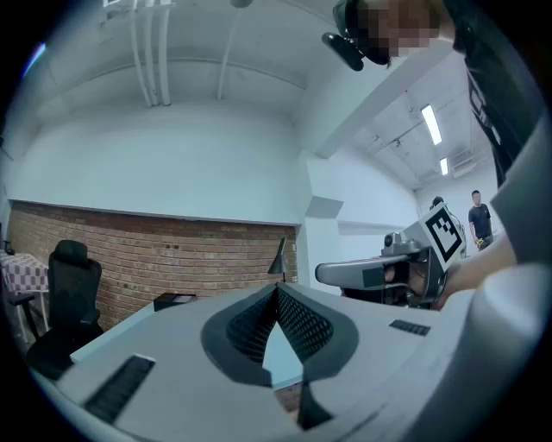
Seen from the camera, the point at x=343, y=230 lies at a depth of 1.548 meters.
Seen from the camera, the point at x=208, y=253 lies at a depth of 0.948 meters.
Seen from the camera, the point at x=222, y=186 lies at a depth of 1.001 meters.
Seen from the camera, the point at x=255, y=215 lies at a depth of 1.047 meters.
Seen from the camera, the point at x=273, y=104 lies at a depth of 1.502 meters.
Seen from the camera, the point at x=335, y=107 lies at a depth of 0.936 meters.
